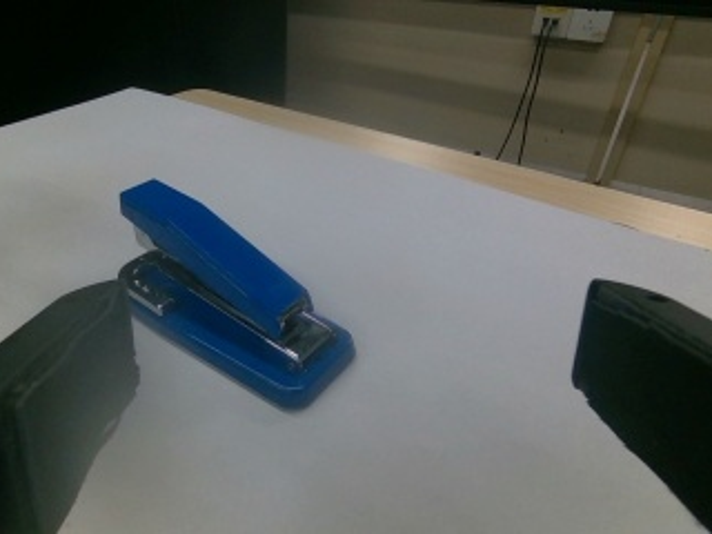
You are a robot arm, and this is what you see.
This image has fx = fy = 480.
To grasp the blue stapler, what opening width is needed? In centimetres, please. Just the number.
6.0
